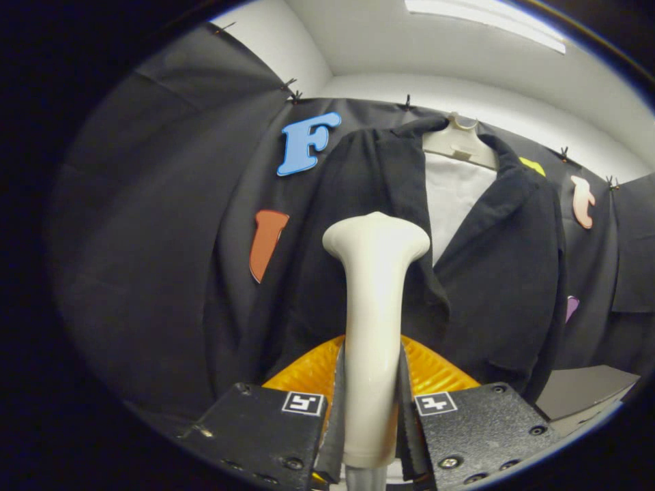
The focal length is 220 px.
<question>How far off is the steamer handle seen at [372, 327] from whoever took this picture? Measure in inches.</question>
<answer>Approx. 4.5 in</answer>
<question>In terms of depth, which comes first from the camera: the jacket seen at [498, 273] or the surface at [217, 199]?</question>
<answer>The jacket seen at [498, 273]</answer>
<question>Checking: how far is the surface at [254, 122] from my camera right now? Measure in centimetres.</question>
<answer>Approx. 68.7 cm</answer>
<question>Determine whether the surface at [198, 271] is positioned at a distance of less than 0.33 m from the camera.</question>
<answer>No</answer>
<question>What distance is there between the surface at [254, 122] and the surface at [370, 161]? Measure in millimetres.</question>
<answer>Approx. 697 mm</answer>
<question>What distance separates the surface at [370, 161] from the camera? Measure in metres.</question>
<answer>Approx. 0.260 m</answer>
